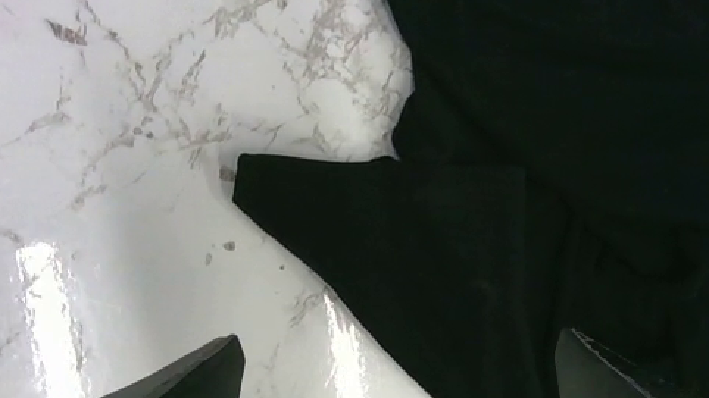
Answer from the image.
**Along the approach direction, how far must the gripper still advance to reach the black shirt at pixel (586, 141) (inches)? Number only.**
7.2

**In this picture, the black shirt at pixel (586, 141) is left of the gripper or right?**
right

